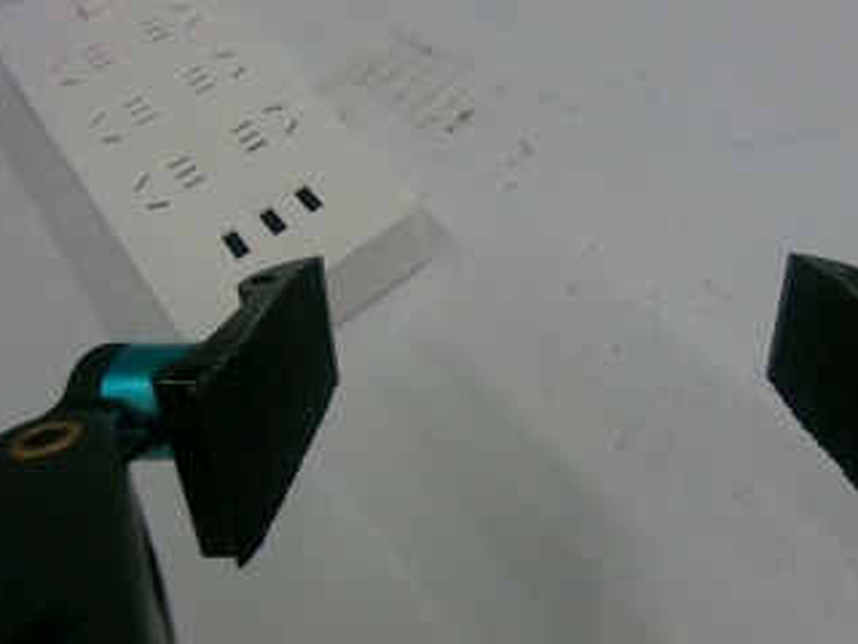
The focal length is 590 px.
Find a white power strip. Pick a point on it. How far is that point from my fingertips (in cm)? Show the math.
Where the fingertips would meet: at (552, 355), depth ~ 11.2 cm
White power strip: at (237, 183), depth ~ 20.2 cm
Forward = object depth - fingertip depth = 20.2 - 11.2 = 9.0 cm
Right of the fingertips ~ -10.2 cm
Down from the fingertips ~ -5.4 cm
Total distance = sqrt(forward**2 + right**2 + down**2) = sqrt(9.0**2 + (-10.2)**2 + (-5.4)**2) = 14.6 cm
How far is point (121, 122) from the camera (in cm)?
21.9
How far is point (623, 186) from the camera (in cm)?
23.3
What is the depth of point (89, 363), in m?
0.08
